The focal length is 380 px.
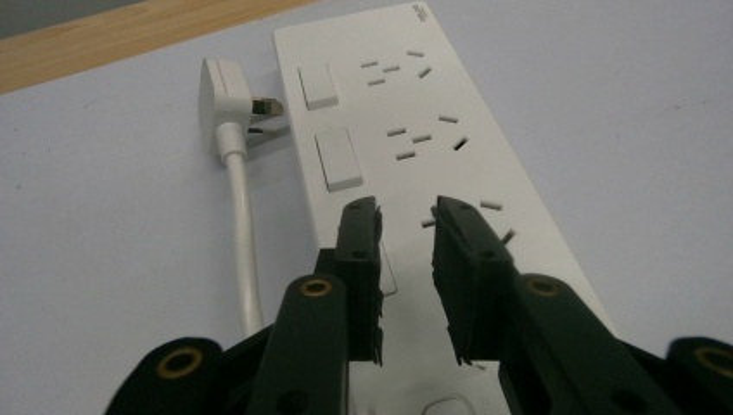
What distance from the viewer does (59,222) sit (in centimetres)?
17.2

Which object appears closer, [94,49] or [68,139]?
[68,139]

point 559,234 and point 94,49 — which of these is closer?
point 559,234

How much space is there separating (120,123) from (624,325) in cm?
25.6

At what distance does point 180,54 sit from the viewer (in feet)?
0.750

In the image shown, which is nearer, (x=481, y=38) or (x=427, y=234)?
(x=427, y=234)

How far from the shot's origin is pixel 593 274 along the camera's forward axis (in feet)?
0.497

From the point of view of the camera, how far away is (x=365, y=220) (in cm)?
9.0

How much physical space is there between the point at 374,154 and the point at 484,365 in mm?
87

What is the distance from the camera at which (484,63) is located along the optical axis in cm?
21.6

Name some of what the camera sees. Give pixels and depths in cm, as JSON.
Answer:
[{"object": "power strip", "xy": [450, 156], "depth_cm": 15.2}]

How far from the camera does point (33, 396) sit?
13.6 centimetres

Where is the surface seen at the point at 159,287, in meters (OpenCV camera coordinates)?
(-0.086, 0.033, 0.155)

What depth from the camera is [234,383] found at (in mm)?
63

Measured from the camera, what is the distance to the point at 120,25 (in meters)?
0.268

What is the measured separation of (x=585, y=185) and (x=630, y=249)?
0.110 feet

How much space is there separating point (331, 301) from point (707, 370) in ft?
0.194

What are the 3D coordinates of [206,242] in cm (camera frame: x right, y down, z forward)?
(-7.0, 1.5, 16.4)
